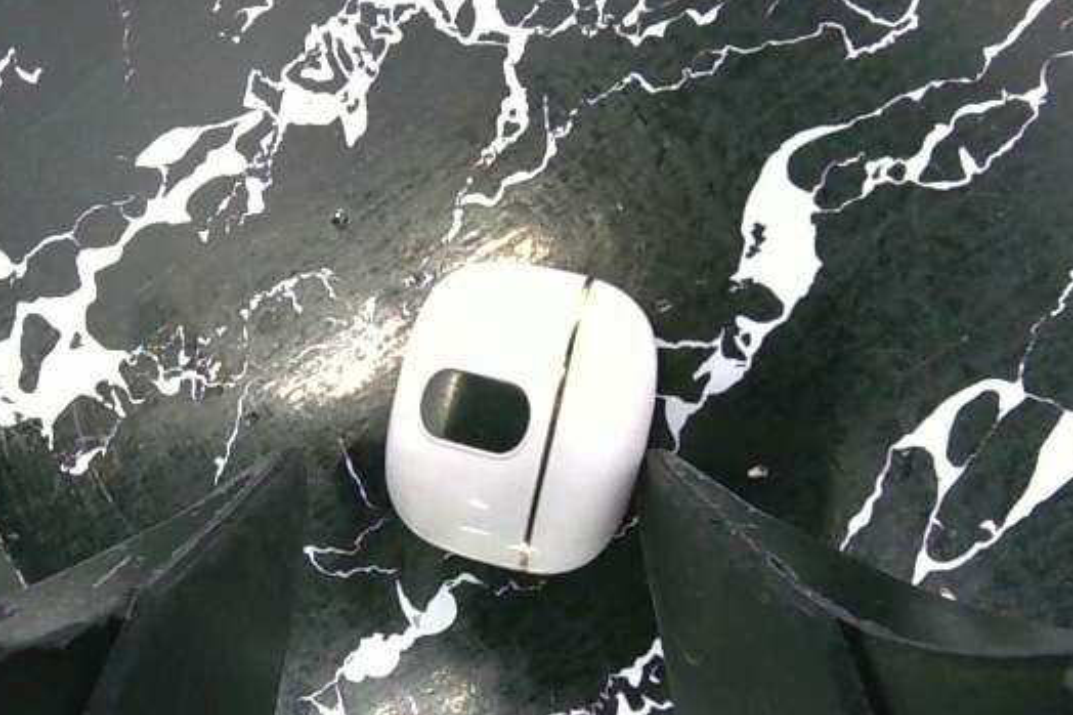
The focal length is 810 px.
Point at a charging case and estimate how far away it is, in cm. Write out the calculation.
Location: (523, 416)
Edge pixels: (492, 563), (551, 268)
Size in the image = sqrt((551 - 492)^2 + (563 - 268)^2) = 301 px
Actual size ≈ 5.3 cm
Depth = focal length * actual size / size in the image = 810 * 5.3 / 301 = 14.3 cm
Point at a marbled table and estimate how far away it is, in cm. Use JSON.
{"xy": [119, 109], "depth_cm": 17.6}
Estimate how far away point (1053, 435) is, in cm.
14.0
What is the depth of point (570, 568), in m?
0.143
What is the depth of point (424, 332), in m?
0.141
